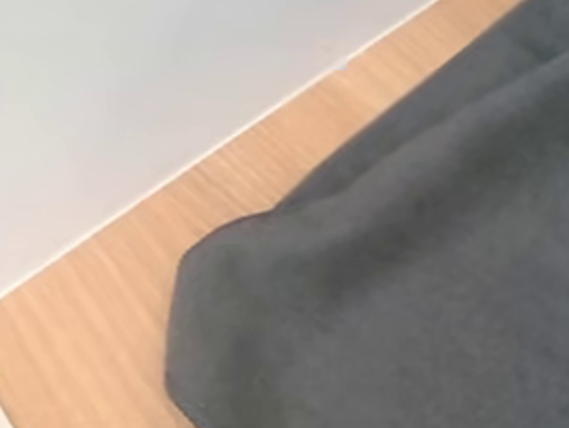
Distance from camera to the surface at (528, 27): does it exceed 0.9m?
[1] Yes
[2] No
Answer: 2
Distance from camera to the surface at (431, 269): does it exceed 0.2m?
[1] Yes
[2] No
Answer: 1
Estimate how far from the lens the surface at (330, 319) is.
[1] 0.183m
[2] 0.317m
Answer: 2
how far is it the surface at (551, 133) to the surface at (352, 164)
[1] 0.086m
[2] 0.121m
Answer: 1
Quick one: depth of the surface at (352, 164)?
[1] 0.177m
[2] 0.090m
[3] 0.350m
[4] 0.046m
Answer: 3
